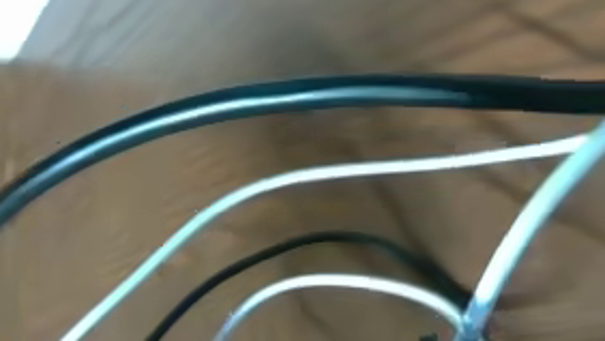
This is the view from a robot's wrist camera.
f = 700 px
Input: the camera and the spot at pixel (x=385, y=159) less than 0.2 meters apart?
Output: no
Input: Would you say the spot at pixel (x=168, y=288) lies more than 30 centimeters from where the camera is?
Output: yes
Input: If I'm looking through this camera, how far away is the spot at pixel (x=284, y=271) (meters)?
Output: 0.381 meters
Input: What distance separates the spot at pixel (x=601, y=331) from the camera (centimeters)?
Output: 20.9 centimeters
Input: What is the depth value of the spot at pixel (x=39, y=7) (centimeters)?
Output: 85.3 centimeters
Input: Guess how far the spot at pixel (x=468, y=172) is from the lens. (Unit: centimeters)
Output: 26.5 centimeters
